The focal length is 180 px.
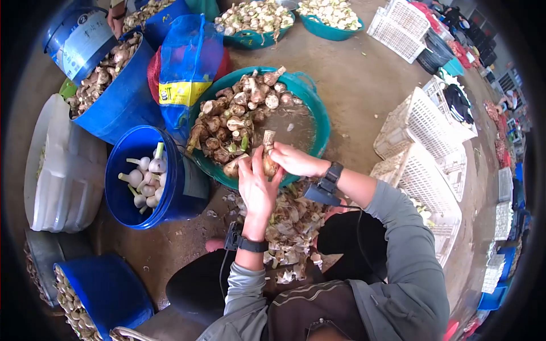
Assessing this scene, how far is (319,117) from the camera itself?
0.66 m

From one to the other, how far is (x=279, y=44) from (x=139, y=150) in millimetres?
1076

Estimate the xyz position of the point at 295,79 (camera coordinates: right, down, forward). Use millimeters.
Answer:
(110, -406, 680)

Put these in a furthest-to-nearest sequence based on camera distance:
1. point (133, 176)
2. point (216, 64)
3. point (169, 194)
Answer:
1. point (216, 64)
2. point (133, 176)
3. point (169, 194)

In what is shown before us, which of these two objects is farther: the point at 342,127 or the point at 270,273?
the point at 342,127

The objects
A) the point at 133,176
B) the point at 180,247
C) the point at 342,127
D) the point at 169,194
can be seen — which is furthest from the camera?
the point at 342,127

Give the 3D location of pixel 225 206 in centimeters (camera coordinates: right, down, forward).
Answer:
(-19.3, 14.8, 73.7)

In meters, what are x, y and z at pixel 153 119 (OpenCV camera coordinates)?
(-0.546, -0.252, 0.660)

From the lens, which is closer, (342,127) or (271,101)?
(271,101)

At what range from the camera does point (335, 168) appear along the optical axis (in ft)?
1.01

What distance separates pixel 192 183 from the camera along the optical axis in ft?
1.77

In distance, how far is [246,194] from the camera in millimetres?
349

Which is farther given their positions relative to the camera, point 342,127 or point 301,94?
point 342,127

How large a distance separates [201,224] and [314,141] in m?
0.60

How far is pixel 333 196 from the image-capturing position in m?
0.31

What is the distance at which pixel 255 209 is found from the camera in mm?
341

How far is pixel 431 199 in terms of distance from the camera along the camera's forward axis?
608 millimetres

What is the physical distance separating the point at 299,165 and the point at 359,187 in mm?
123

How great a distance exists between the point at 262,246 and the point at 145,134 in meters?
0.55

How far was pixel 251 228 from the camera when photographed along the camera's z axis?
0.34m

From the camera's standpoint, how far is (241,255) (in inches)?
12.80

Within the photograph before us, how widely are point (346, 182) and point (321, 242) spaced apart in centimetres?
43.1

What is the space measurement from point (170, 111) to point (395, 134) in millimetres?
1025
